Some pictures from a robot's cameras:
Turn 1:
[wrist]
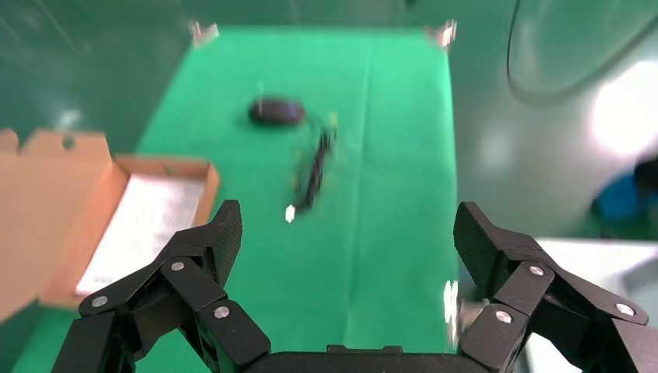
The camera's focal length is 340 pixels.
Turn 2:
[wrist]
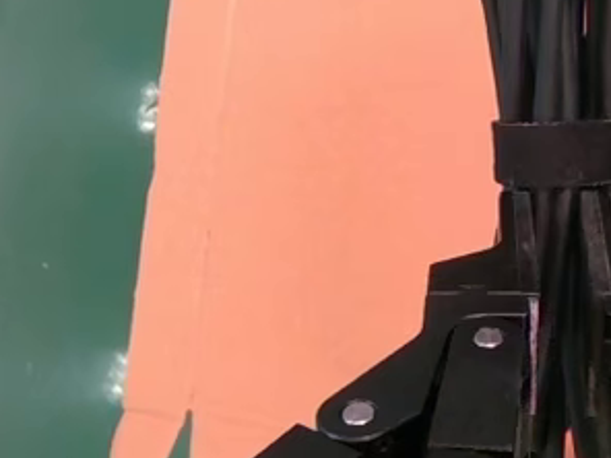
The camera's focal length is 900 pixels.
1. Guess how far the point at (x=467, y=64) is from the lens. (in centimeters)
38 cm.
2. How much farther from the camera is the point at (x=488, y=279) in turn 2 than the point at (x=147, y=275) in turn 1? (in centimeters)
4 cm.
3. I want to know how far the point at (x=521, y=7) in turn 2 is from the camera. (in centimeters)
14 cm.
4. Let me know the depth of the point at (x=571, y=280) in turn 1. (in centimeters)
10 cm.
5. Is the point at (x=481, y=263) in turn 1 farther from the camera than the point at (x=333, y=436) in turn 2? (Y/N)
Y.
